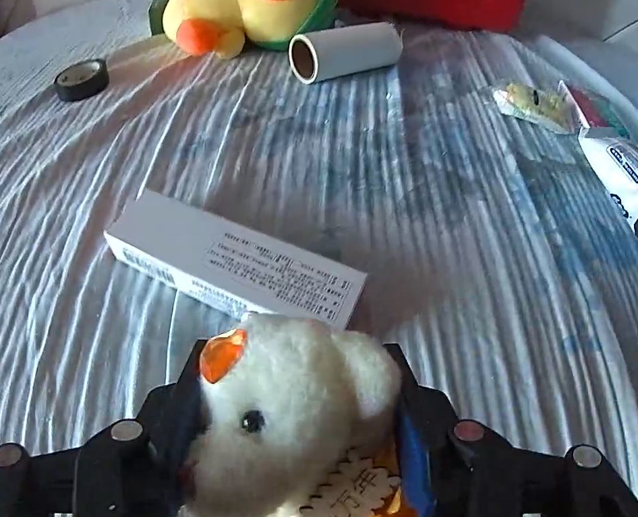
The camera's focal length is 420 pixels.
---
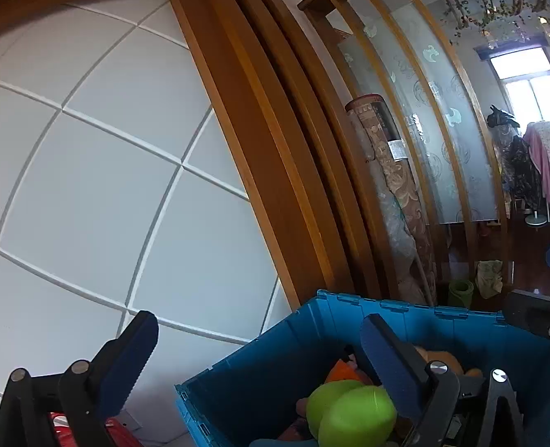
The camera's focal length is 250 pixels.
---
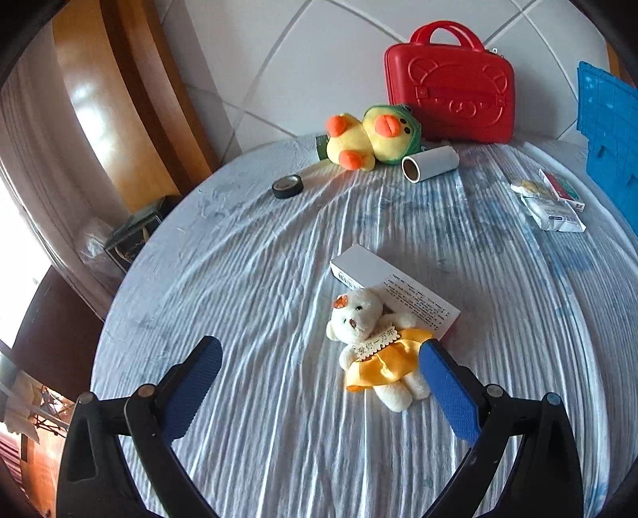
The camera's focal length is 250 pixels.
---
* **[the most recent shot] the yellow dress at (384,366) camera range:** 17.0 cm
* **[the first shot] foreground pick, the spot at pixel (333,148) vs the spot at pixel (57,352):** The spot at pixel (57,352)
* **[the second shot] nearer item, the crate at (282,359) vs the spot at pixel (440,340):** The spot at pixel (440,340)
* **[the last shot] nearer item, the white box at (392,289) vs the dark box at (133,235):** The white box
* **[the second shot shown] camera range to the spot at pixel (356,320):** 52.6 cm
